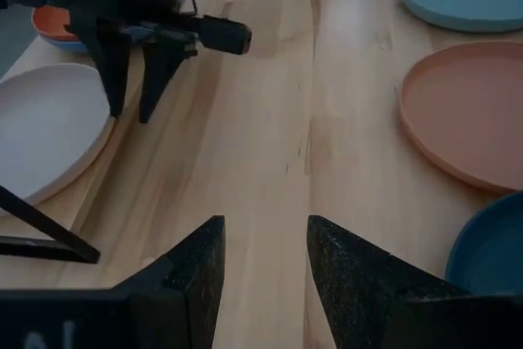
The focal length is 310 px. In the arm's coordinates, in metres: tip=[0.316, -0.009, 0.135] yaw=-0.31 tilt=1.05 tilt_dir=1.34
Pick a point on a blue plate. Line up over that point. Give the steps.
Blue plate: pixel (499, 258)
Where the gripper would land: (286, 330)
Error right in the image: about 0.149 m
Error up in the image: about 0.038 m
Image right, in the arm's axes = (cos(yaw), sin(yaw)) = (cos(-0.31), sin(-0.31)) = (0.952, -0.305)
Image up, in the arm's axes = (-sin(yaw), cos(yaw)) = (0.305, 0.952)
Move = error right * image right + error up * image up = 0.149 * (0.952, -0.305) + 0.038 * (0.305, 0.952) = (0.153, -0.009) m
New position = tip + move = (0.316, -0.009) + (0.153, -0.009) = (0.469, -0.018) m
Length of the move = sqrt(0.153^2 + (-0.009)^2) = 0.153 m
Lined up already (within 0.02 m)? 0.153 >= 0.02, so no
